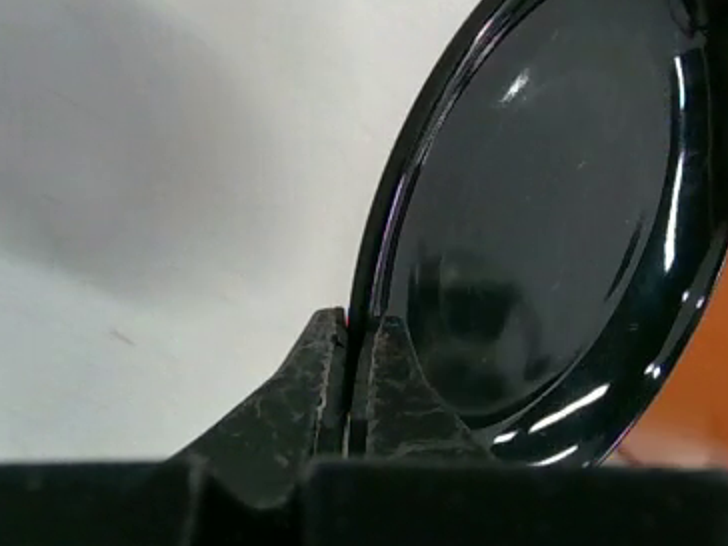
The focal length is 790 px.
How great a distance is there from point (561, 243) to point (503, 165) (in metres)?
0.036

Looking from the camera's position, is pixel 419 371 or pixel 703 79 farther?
pixel 703 79

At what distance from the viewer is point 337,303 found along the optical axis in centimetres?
34.1

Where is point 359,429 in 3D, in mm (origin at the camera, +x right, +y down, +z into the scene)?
(0, 18, 92)

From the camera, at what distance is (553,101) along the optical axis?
17.7 cm

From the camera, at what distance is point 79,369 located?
243 mm

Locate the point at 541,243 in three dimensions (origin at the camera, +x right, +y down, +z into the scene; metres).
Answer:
(0.044, -0.008, 0.195)

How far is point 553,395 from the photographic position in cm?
21.9

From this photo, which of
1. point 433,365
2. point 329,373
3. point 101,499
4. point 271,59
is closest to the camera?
point 101,499

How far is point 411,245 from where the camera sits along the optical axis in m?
0.162

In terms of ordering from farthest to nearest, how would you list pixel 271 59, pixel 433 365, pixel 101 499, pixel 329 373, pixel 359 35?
pixel 359 35 > pixel 271 59 > pixel 433 365 > pixel 329 373 > pixel 101 499

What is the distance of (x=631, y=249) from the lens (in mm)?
222

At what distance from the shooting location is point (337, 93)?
33.2 cm

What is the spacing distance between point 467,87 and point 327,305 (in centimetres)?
19.0

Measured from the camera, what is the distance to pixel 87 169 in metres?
0.240

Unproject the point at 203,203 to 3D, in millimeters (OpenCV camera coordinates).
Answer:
(-56, -25, 277)

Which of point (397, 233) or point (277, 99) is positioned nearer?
point (397, 233)

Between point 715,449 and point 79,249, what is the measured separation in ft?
1.324

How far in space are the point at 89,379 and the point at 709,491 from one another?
0.770ft

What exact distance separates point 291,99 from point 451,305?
15.8 centimetres

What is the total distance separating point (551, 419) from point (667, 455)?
35.3cm

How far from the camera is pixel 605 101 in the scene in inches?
7.46

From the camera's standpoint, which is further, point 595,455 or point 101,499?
point 595,455
